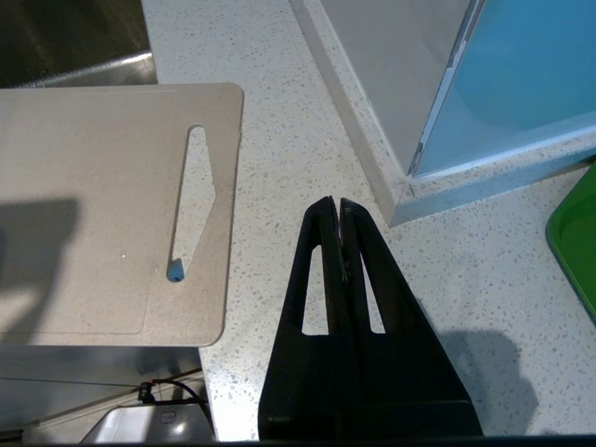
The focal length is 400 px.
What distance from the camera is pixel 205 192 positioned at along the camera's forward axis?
0.337 meters

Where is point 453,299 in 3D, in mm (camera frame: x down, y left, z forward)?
(58, -118, 303)

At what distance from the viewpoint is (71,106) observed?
14.81 inches

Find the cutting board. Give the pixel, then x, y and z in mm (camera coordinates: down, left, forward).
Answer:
(55, 210), at (-10, 198, 327)

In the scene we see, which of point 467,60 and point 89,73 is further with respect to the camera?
point 89,73

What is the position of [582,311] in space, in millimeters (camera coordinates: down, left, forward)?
(66, -213, 296)

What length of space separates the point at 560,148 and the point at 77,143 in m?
0.408

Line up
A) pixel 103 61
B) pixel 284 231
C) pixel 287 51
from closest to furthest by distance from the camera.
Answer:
1. pixel 284 231
2. pixel 287 51
3. pixel 103 61

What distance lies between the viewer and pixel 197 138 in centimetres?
36.9

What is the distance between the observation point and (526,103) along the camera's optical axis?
0.820 ft

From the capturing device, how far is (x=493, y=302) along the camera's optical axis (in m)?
0.301

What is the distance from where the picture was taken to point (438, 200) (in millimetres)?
318

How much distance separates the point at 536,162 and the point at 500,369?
16.1 cm

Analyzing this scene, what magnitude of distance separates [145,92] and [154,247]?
16.8 centimetres

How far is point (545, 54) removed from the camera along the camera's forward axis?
0.689 feet

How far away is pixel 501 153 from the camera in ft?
1.016

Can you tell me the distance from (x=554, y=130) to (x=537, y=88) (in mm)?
78

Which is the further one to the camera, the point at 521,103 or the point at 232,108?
the point at 232,108
